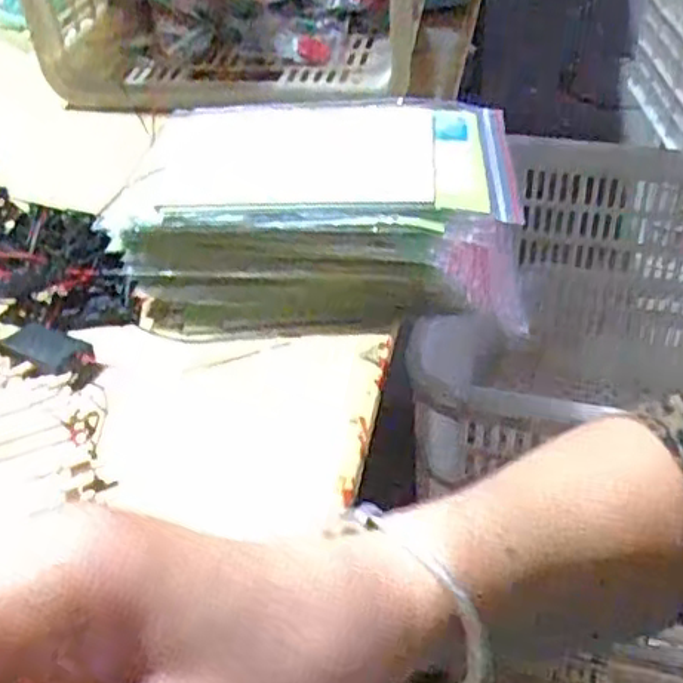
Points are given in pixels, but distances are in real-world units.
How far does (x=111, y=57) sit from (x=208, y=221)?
0.436 metres

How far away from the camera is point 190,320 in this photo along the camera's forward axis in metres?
0.575

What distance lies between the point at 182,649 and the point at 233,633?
0.46 inches

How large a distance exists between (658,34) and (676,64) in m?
0.061

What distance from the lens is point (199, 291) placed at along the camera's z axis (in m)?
0.568

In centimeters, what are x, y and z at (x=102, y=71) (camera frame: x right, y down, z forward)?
(-25.1, -28.4, 87.6)

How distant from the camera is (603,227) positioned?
98.9cm

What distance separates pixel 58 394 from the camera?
51.4 cm

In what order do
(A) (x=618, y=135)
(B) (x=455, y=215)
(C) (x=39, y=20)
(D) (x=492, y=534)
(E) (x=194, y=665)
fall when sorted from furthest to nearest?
(A) (x=618, y=135) → (C) (x=39, y=20) → (B) (x=455, y=215) → (D) (x=492, y=534) → (E) (x=194, y=665)

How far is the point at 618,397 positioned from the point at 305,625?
94.8 centimetres

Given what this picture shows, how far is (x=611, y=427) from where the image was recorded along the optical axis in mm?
338

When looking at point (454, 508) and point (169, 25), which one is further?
point (169, 25)

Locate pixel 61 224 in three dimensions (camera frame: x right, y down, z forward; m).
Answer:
(-0.221, -0.092, 0.657)

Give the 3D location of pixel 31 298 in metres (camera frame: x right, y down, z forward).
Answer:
(-0.227, -0.032, 0.612)

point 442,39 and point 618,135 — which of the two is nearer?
point 442,39

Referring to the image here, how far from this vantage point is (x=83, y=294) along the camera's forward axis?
1.984 ft

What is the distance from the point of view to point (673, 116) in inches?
58.91

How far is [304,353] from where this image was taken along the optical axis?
54.9cm

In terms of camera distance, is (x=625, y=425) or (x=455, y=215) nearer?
(x=625, y=425)

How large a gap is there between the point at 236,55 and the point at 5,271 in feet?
1.219

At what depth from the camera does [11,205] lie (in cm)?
70.7

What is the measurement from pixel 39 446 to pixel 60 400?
0.039 metres

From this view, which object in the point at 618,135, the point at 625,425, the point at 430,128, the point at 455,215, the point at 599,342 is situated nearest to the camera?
the point at 625,425
